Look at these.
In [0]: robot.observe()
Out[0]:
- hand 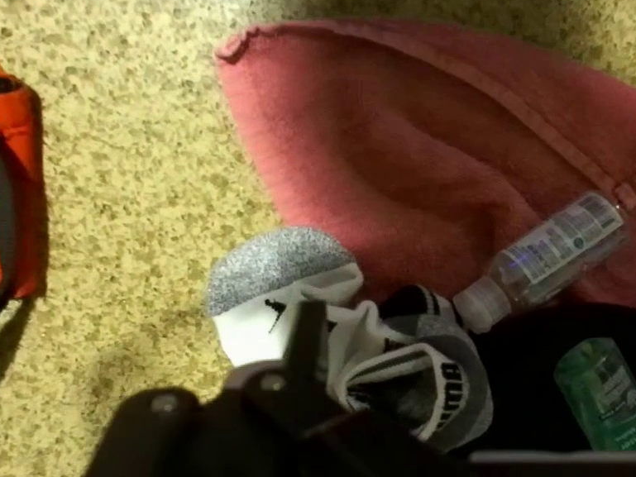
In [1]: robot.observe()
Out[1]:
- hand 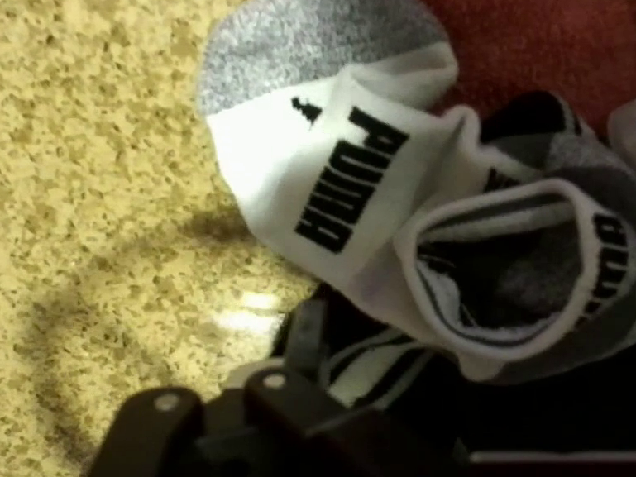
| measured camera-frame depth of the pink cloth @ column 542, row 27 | 19 centimeters |
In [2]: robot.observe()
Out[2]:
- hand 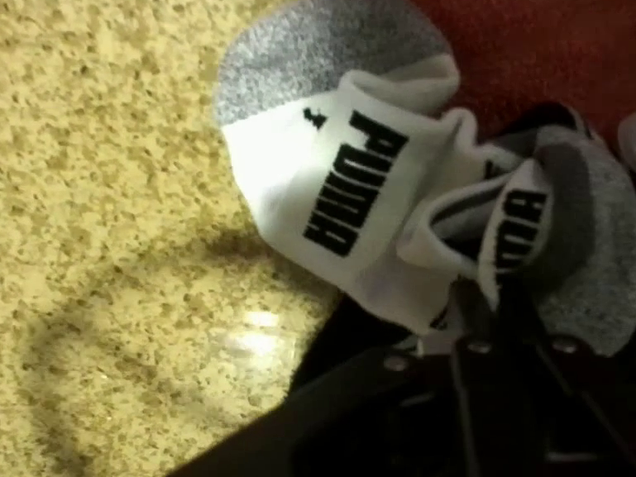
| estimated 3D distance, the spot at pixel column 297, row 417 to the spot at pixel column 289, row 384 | 16 centimeters |
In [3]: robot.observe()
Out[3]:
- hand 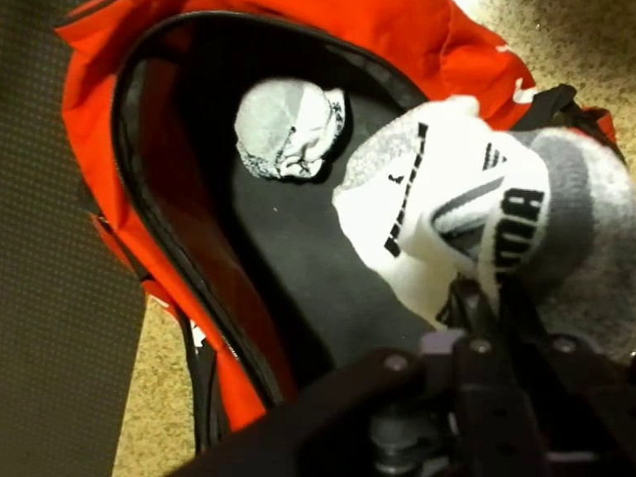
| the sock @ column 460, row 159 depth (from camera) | 17 centimeters |
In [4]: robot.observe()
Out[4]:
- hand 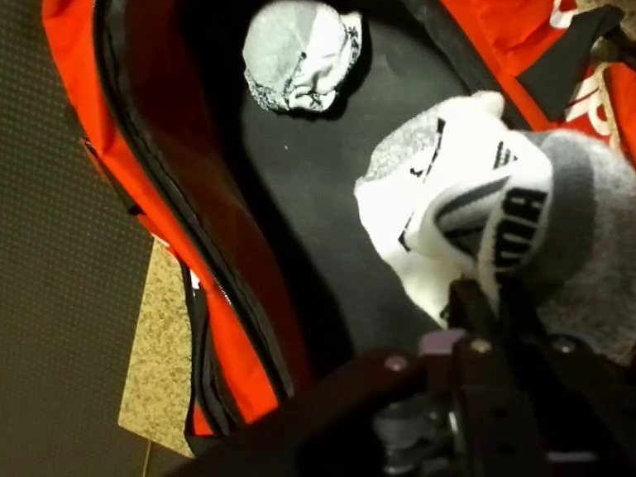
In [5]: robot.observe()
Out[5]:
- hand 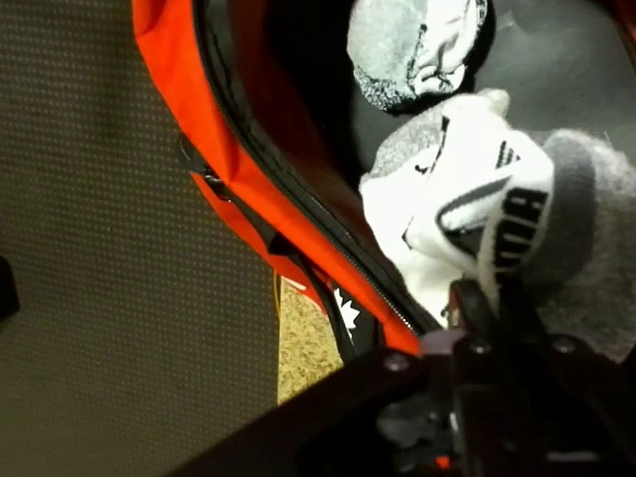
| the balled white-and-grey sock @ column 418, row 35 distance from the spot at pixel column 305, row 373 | 33 centimeters |
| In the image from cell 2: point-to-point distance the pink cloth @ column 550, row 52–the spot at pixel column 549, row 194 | 7 centimeters |
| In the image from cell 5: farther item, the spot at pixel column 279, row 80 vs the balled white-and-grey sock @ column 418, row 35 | the spot at pixel column 279, row 80 |
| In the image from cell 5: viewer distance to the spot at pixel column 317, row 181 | 34 centimeters |
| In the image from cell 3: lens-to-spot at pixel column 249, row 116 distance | 51 centimeters |
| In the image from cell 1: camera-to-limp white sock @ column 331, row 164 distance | 19 centimeters |
